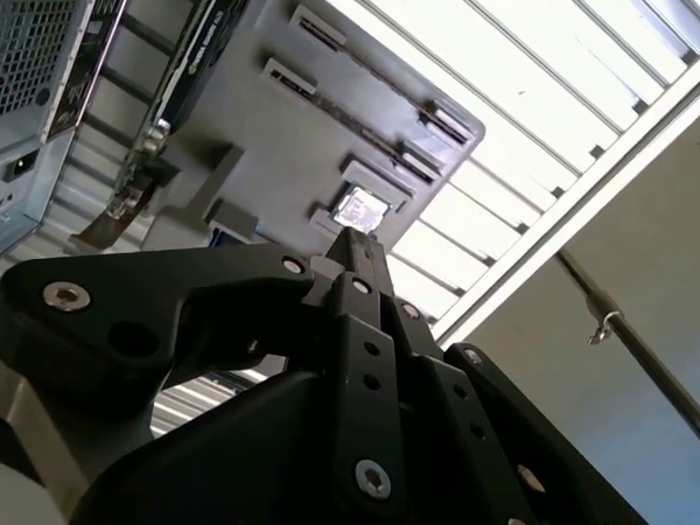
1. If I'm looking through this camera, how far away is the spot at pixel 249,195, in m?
approximately 0.363 metres
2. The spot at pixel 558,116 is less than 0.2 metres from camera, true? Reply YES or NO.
NO
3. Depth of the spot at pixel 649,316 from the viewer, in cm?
approximately 140.2 centimetres
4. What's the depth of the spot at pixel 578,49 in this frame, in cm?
approximately 32.0 centimetres
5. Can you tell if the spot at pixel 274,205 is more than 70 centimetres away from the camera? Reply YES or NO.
NO
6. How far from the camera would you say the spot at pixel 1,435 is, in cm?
approximately 6.9 centimetres
